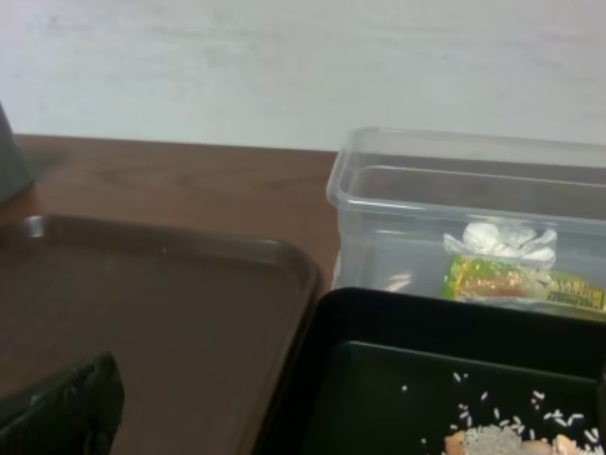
In terms of depth, which comes first from the camera: the black tray @ (371,371) or point (556,448)? Answer in a sentence. -> For the black tray @ (371,371) versus point (556,448), closer to the camera is point (556,448).
If I drew a straight line from point (593,446) to the black tray @ (371,371), how long would it be? Answer in a sentence. -> Going straight from point (593,446) to the black tray @ (371,371) covers 5.3 inches.
Point (215,440) is less than 20 inches from camera, true? Yes or no? -> Yes
Quick check: how far is point (556,448) from point (199,393)? Answer in a sentence. -> Measured in 3D, the distance from point (556,448) to point (199,393) is 8.4 inches.
